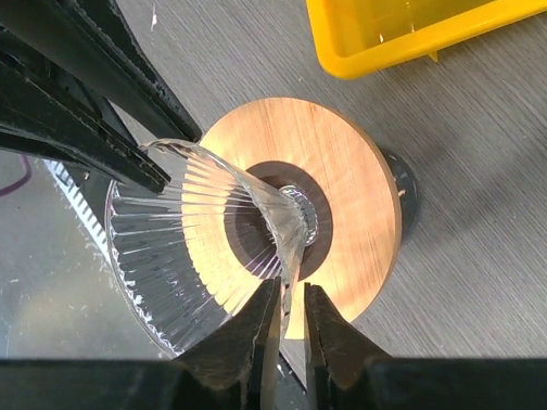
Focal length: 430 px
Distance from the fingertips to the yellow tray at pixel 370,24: twenty-four centimetres.
